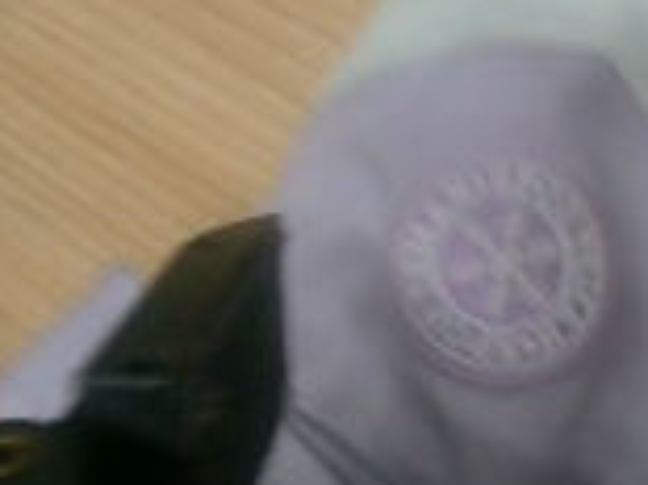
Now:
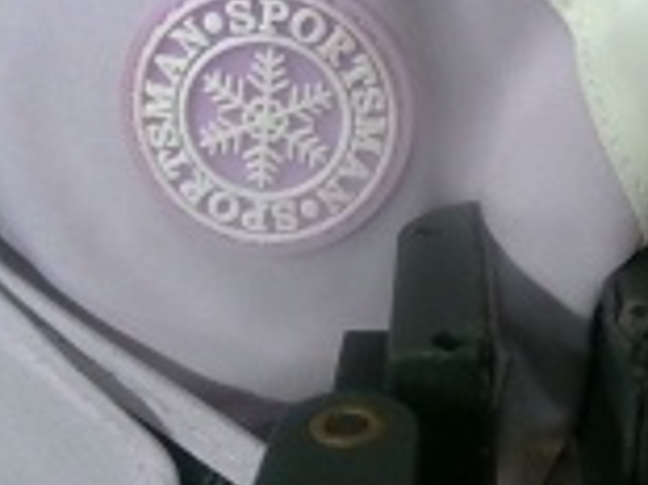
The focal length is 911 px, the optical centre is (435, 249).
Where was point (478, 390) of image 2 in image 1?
on the gripper
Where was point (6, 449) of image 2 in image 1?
out of view
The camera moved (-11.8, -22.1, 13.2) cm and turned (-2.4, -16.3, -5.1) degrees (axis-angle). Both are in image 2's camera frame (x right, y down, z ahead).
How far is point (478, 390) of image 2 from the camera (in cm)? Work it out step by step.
Same point in image 1: it moves with the camera, so can't triangulate
Estimated depth: about 7.5 cm
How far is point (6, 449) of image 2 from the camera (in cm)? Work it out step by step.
Same point in image 1: out of view, so can't triangulate
Estimated depth: about 10.3 cm
